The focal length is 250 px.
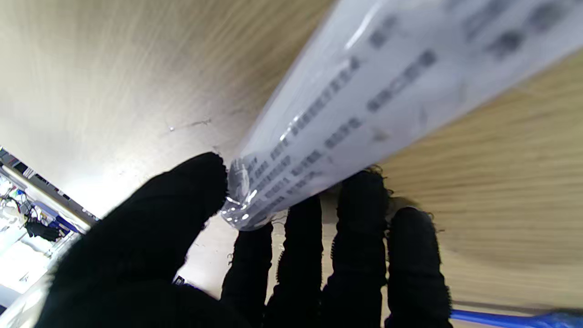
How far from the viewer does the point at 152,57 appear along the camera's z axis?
0.358ft

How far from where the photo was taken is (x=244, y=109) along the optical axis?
0.349 ft

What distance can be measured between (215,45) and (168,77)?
38 mm

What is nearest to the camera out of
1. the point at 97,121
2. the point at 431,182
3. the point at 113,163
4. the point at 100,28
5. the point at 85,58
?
the point at 431,182

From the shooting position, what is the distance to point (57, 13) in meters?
0.118

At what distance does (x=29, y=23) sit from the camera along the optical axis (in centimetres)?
13.4

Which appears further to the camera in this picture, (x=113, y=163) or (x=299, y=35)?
(x=113, y=163)

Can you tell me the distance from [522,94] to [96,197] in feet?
1.683

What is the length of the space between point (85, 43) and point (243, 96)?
0.308 feet

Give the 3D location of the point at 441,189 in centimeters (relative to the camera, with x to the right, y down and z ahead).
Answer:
(5.6, 0.6, 9.0)

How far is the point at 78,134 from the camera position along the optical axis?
23.0 centimetres

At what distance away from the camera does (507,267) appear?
10.3cm

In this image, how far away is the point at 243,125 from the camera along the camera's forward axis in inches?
4.50

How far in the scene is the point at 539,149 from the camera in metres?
0.066

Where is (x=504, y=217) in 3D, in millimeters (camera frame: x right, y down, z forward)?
(77, 16, 86)

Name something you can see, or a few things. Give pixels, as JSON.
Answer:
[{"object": "tube", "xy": [365, 90]}]

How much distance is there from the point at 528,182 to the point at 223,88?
0.360 feet

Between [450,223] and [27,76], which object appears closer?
[450,223]
